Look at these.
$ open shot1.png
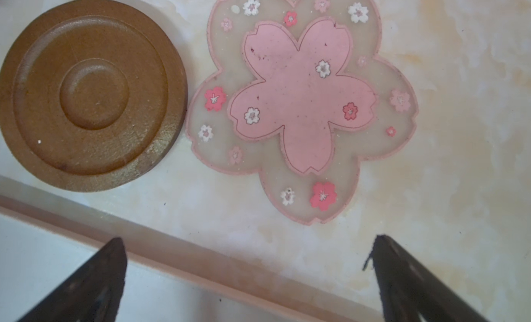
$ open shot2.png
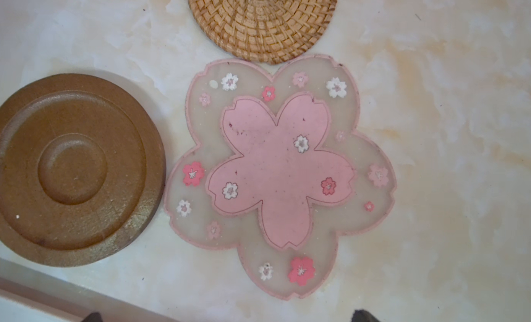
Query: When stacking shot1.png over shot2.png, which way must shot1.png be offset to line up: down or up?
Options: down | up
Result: down
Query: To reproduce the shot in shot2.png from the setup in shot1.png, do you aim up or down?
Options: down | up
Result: up
